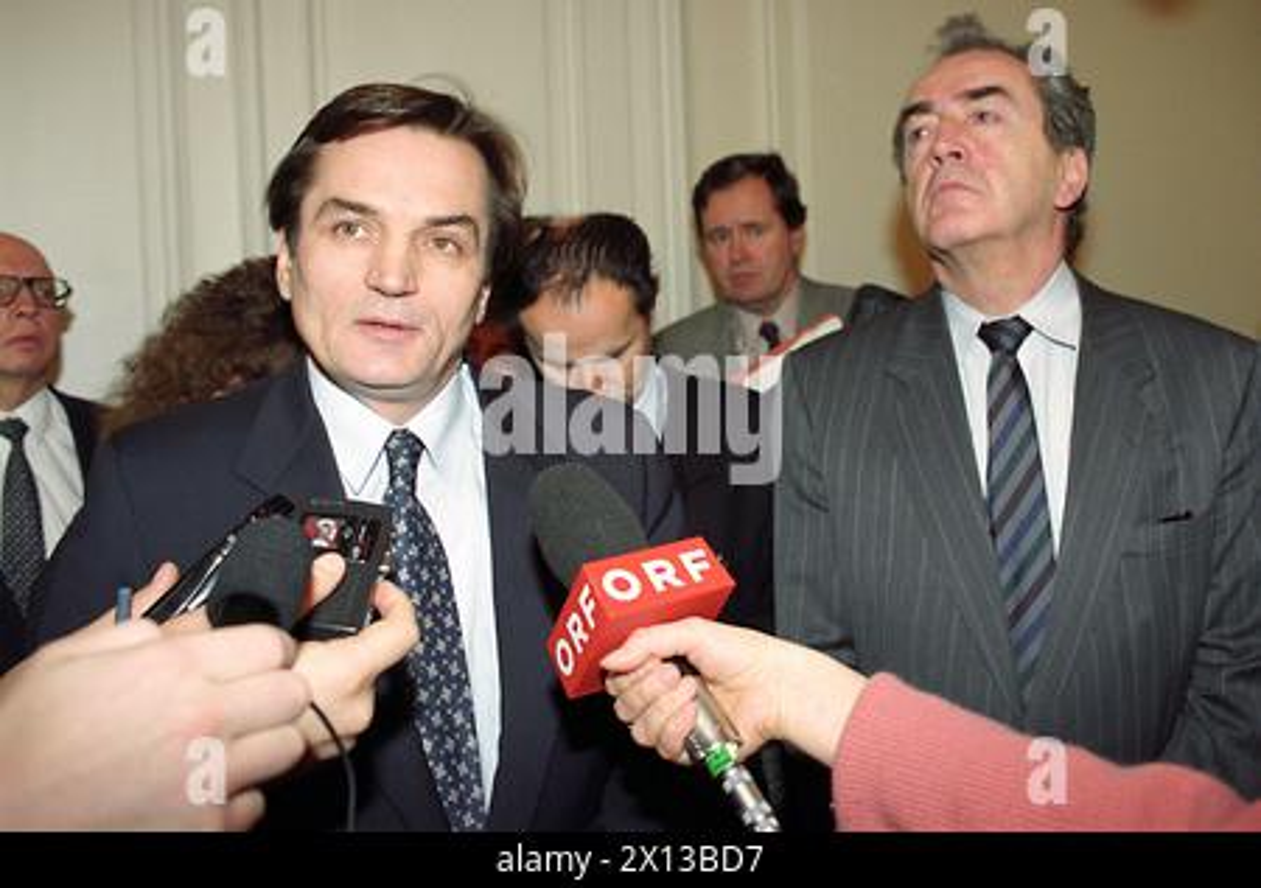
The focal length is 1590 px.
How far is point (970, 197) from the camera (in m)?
1.467
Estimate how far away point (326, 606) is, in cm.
94.5
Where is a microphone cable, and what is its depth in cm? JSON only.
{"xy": [346, 768], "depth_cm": 89.7}
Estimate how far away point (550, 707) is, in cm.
119.3
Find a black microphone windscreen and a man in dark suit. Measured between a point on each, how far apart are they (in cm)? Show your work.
Black microphone windscreen: pixel (581, 519), depth: about 104.7 cm
Man in dark suit: pixel (407, 449), depth: about 122.4 cm
Difference in the image plane: about 14.6 cm
Depth difference = 122.4 - 104.7 = 17.7 cm
Total distance = sqrt(difference in the image plane^2 + depth difference^2) = sqrt(14.6^2 + 17.7^2) = 22.9 cm
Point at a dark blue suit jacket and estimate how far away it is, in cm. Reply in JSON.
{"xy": [298, 460], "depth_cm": 120.7}
